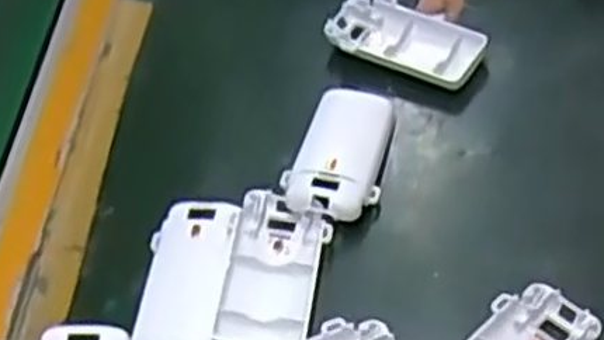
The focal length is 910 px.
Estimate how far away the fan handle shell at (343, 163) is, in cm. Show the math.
Edge pixels: (363, 91), (335, 221)
True size: about 7.2 cm
Size in the image = sqrt((363 - 335)^2 + (221 - 91)^2) = 133 px
Depth = focal length * true size / size in the image = 910 * 7.2 / 133 = 49.3 cm
